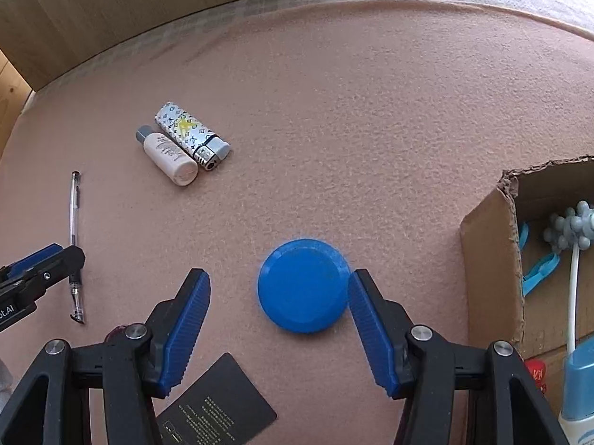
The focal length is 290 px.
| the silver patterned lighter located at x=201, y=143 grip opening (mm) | 23 |
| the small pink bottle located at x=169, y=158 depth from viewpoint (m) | 0.188 |
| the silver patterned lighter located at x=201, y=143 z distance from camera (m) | 0.196 |
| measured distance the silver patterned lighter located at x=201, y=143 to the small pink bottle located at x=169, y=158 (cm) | 2.4 |
